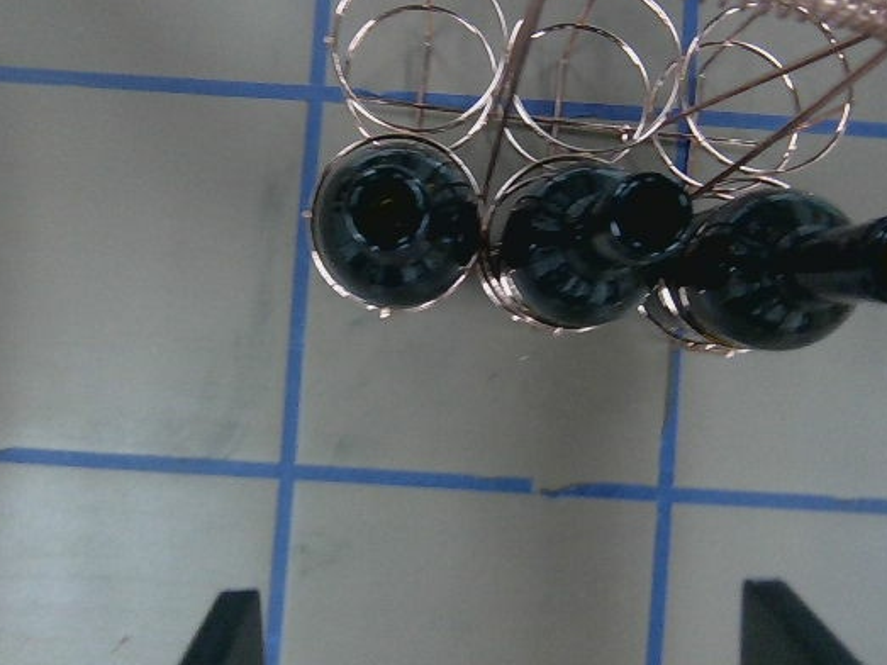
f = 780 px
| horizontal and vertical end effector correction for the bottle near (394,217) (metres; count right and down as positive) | [-0.026, -0.080] |
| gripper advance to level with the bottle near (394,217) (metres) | 0.089 |
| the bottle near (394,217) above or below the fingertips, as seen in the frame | above |
